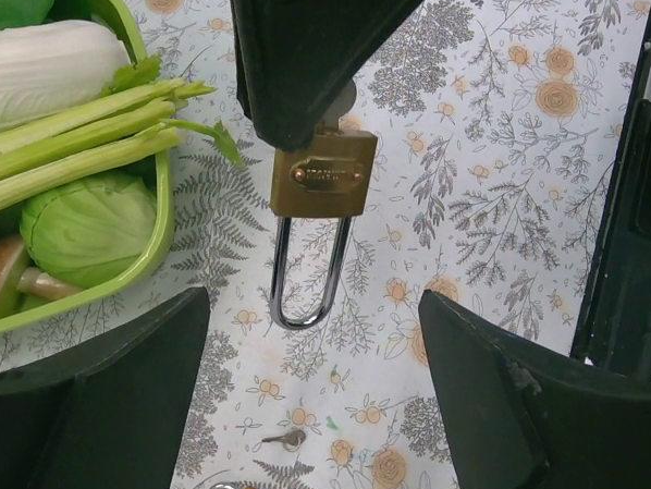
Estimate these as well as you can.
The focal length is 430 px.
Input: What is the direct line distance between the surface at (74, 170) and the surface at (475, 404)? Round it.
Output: Approximately 11 in
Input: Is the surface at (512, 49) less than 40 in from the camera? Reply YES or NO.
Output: YES
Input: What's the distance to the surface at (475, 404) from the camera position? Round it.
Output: Approximately 4 in
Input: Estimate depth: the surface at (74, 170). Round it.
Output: Approximately 11 in
